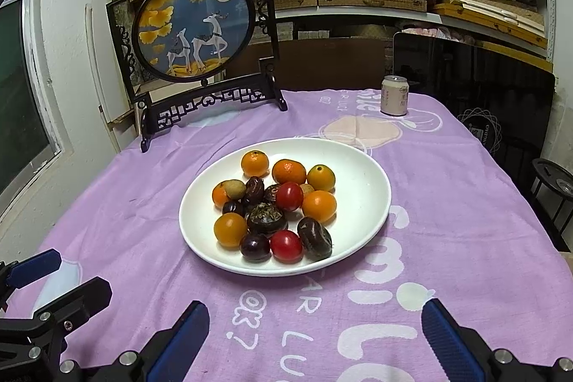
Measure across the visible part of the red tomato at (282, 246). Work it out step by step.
Real size ≈ 3.0 cm
Edge pixels: (271, 249), (301, 242)
Apparent size = √((301 - 271)² + (249 - 242)²) = 31 px
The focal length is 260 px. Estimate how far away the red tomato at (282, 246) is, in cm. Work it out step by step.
Distance = focal length · real size / apparent size = 260 · 3.0 / 31 = 25.2 cm
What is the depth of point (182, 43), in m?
0.44
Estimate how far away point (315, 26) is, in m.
1.02
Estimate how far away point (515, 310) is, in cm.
19.2
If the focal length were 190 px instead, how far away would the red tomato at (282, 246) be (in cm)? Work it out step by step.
Distance = focal length · real size / apparent size = 190 · 3.0 / 31 = 18.4 cm
